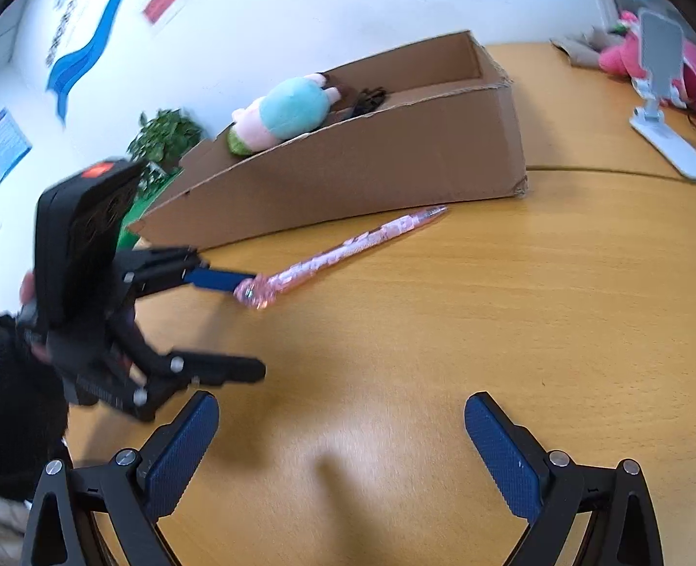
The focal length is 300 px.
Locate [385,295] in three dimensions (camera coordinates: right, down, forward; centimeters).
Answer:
(2.2, 0.7, 17.0)

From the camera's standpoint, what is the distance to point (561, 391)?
9.5 centimetres

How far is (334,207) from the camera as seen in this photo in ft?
0.72

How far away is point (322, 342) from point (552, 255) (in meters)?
0.14

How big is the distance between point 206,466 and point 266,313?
0.12m

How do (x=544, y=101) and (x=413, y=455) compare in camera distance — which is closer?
(x=413, y=455)

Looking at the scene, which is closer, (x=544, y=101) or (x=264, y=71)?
(x=544, y=101)

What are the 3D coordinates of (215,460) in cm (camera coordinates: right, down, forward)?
(-8.2, 10.8, 14.6)

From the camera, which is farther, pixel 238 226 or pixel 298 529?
pixel 238 226

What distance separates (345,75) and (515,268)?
425 mm

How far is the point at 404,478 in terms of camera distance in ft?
0.34

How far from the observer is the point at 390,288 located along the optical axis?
0.561 ft

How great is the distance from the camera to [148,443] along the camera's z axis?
64 mm

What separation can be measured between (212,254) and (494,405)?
306 mm

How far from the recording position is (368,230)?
0.657 ft

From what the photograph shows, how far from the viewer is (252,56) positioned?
776 mm

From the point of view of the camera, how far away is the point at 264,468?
13.1 centimetres

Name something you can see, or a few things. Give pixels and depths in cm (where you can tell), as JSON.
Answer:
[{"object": "phone stand", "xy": [660, 55]}, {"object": "box", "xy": [369, 165], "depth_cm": 17.8}, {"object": "pen", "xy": [345, 250], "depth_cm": 20.2}]
